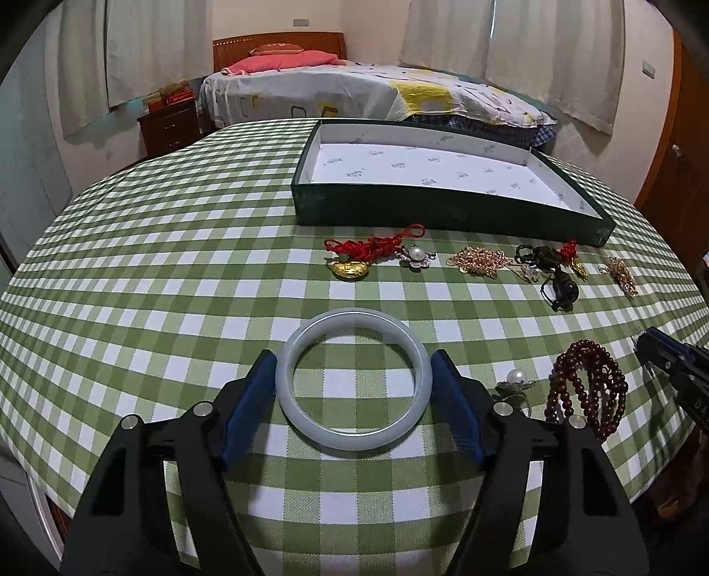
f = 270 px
Input: Please estimate how far point [317, 134] lies from point [425, 182]. Answer in centimeters. Roughly is fine.
Output: 15cm.
Input: Find the depth of point [425, 182]. Answer in centimeters. Roughly is fine.
Output: 26cm.
Input: distance from camera to point [361, 414]? Answer in centimeters. Roughly is fine.
Output: 11cm.
Input: What's the range from the camera to point [547, 101]? Answer in centimeters. Roughly is fine.
Output: 104cm.
Input: From where the camera sits, does point [317, 134] lie nearer than point [511, 96]?
Output: Yes.
